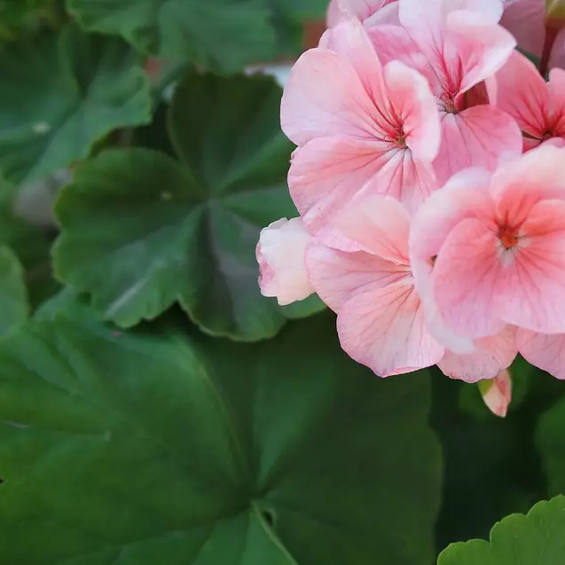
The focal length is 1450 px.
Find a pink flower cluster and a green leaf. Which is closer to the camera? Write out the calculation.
Pink flower cluster: at (530, 172), depth ~ 25.2 cm
Green leaf: at (185, 213), depth ~ 35.2 cm
Depths: 25.2 < 35.2
Closer to the camera: pink flower cluster
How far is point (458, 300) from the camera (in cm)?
25.7
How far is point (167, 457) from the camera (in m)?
0.316
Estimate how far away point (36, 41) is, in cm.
38.1
